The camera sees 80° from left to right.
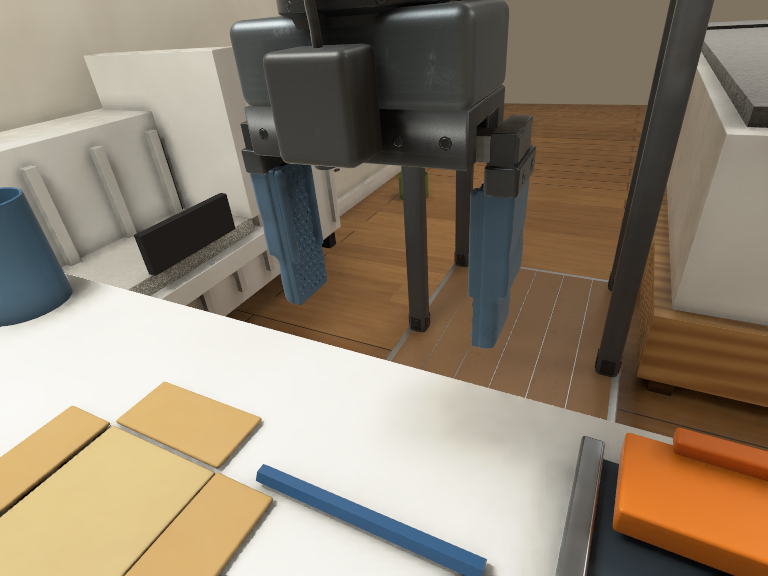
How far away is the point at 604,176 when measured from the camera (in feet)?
8.944

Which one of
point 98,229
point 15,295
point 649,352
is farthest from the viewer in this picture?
point 649,352

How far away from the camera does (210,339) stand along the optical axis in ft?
1.366

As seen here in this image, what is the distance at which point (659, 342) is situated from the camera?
44.77 inches

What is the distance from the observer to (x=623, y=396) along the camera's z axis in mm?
1266

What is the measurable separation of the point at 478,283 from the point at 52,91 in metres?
1.431

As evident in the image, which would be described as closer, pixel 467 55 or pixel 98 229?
pixel 467 55

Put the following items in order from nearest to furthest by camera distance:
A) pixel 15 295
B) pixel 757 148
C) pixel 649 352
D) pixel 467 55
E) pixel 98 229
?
pixel 467 55
pixel 15 295
pixel 757 148
pixel 98 229
pixel 649 352

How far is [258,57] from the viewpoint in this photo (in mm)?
171

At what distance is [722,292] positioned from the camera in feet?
3.451

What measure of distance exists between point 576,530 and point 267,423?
0.672 ft

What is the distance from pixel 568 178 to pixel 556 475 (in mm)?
2770

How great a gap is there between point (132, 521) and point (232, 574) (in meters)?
0.073

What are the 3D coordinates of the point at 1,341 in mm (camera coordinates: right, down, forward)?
(-365, 51, 438)

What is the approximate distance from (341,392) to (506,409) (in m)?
0.121

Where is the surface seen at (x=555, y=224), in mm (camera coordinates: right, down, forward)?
(829, -307, 2220)

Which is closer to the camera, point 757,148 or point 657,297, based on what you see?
point 757,148

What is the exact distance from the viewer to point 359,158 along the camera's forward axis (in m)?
0.153

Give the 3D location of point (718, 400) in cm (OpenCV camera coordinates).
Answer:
(89.5, 30.1, 123.0)

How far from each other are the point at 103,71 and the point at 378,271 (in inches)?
45.45

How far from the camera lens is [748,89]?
41.11 inches

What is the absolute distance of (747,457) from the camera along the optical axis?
0.225 meters
